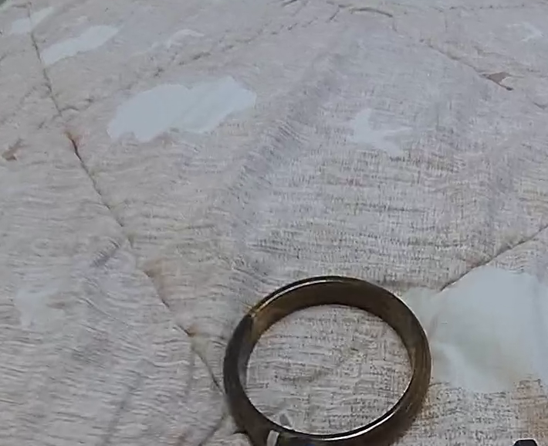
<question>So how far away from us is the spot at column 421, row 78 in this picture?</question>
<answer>The camera is 32.7 cm from the spot at column 421, row 78.</answer>
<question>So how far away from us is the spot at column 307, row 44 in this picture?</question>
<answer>The camera is 38.0 cm from the spot at column 307, row 44.</answer>
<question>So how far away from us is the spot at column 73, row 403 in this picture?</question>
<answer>The camera is 16.0 cm from the spot at column 73, row 403.</answer>
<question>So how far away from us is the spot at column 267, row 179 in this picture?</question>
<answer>The camera is 24.5 cm from the spot at column 267, row 179.</answer>
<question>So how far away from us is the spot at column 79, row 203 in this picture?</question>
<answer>The camera is 25.4 cm from the spot at column 79, row 203.</answer>
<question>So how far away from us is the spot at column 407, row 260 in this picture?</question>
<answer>The camera is 19.6 cm from the spot at column 407, row 260.</answer>
